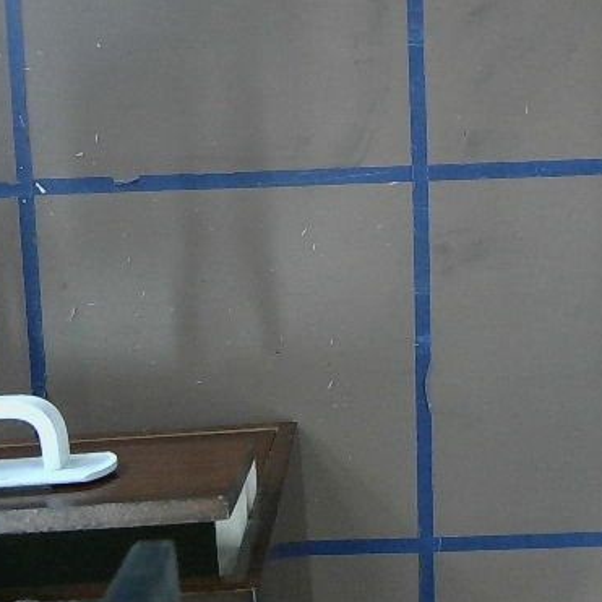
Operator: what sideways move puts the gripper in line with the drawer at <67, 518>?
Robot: left: 13cm
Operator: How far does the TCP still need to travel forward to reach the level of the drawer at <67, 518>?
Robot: 14cm
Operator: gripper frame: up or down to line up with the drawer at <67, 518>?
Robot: down
